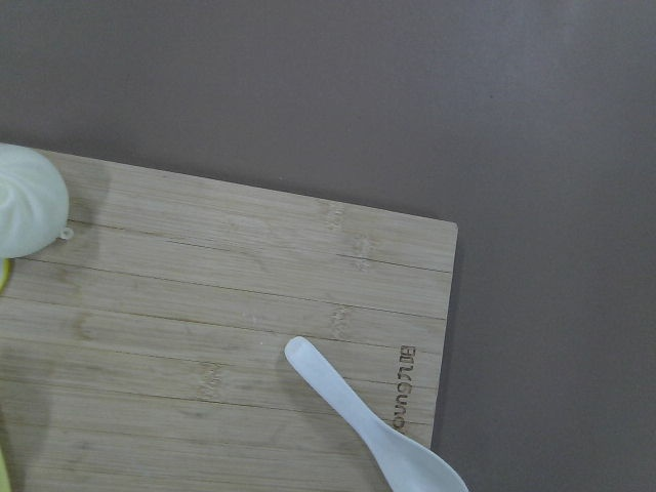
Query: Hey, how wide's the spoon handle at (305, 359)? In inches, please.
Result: About 0.6 inches
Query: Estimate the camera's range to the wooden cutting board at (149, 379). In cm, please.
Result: About 27.9 centimeters
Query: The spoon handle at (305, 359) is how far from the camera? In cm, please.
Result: About 28.4 centimeters
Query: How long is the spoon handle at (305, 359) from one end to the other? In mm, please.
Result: About 71 millimeters
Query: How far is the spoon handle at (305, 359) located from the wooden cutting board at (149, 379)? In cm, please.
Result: About 9.2 centimeters
